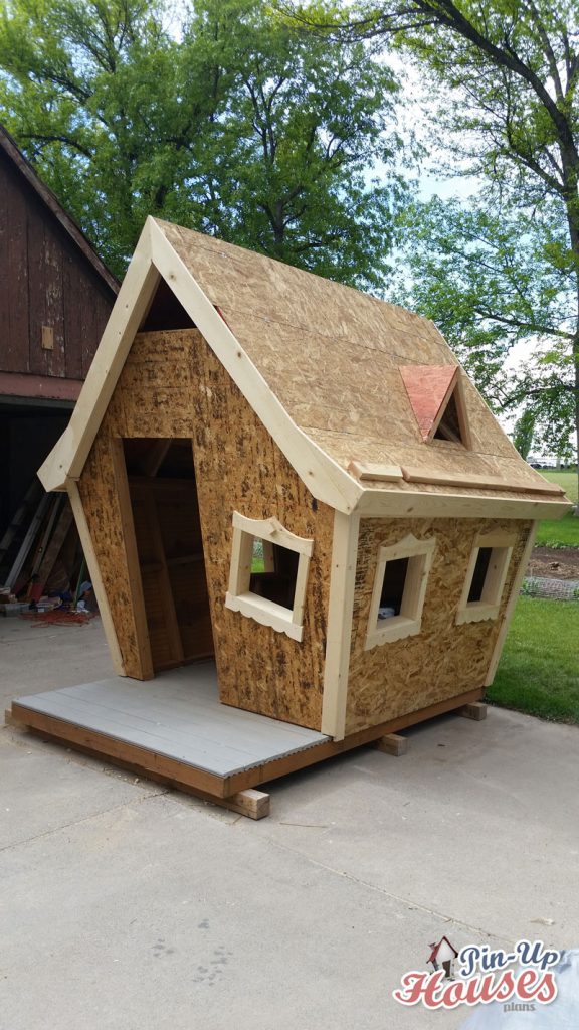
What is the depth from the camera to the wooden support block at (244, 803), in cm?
460.9
